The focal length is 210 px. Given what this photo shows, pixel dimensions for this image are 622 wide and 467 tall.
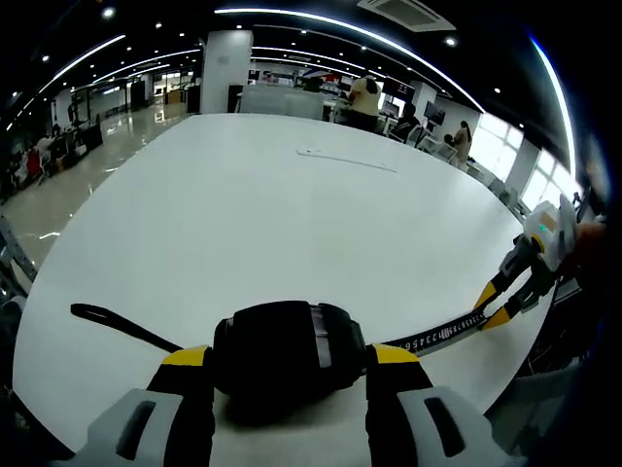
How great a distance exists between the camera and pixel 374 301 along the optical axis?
193mm

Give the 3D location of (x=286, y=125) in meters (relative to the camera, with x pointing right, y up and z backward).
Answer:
(-0.050, 0.415, -0.623)

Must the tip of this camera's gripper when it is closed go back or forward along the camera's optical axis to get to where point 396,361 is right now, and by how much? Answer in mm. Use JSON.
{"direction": "back", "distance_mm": 39}

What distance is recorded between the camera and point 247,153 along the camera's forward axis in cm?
40.4

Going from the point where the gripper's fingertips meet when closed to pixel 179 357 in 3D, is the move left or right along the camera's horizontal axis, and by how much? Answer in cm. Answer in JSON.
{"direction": "left", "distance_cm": 6.2}

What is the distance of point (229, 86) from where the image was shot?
11.052ft

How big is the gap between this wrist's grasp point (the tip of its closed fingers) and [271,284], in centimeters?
8.6

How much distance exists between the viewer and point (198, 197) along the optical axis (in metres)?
0.27

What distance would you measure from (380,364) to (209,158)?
0.44 m

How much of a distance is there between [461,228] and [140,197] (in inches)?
23.75

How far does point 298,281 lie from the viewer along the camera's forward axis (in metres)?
0.20

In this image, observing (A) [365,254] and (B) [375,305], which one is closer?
(B) [375,305]

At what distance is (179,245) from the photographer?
0.21 metres

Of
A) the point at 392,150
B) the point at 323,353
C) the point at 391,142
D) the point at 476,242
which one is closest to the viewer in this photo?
the point at 323,353

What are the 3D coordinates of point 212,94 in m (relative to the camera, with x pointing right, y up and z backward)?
(-1.942, 3.342, -3.326)

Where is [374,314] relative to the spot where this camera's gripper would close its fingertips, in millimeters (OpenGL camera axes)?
(68, -7, -66)

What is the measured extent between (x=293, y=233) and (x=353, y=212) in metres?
0.10

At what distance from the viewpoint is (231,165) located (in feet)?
1.16

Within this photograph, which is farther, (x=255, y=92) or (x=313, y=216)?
(x=255, y=92)

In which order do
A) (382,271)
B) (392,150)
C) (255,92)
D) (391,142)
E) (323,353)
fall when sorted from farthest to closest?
1. (255,92)
2. (391,142)
3. (392,150)
4. (382,271)
5. (323,353)

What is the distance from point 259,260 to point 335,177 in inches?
9.41

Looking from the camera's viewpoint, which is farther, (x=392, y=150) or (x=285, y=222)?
(x=392, y=150)

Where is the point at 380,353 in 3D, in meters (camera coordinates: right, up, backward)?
(0.039, -0.052, -0.086)

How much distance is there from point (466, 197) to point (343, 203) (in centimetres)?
49.8

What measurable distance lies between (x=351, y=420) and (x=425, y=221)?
1.064ft

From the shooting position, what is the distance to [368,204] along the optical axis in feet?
1.04

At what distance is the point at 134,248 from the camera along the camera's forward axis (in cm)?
19.2
